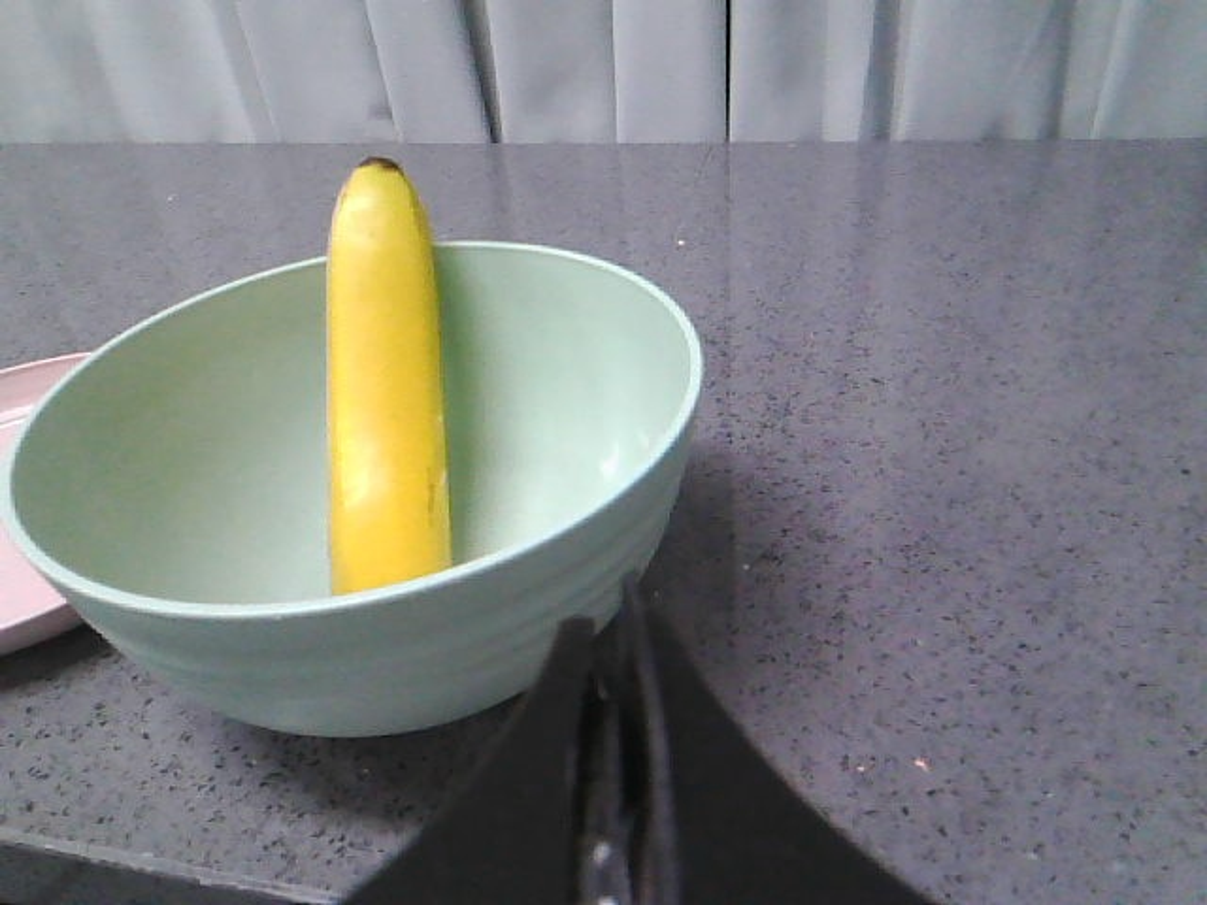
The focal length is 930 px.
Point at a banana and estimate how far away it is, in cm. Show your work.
Position in the image: (383, 310)
Opposite edges: (328, 376), (439, 374)
Apparent size = √((439 - 328)² + (376 - 374)²) = 111 px
Actual size ≈ 3.8 cm
Distance from the camera = focal length × actual size / apparent size = 930 × 3.8 / 111 = 31.8 cm
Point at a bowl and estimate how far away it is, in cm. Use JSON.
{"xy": [165, 494], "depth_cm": 31.3}
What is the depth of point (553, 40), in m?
0.727
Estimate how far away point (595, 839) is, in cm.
7.4
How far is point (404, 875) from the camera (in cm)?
6.5
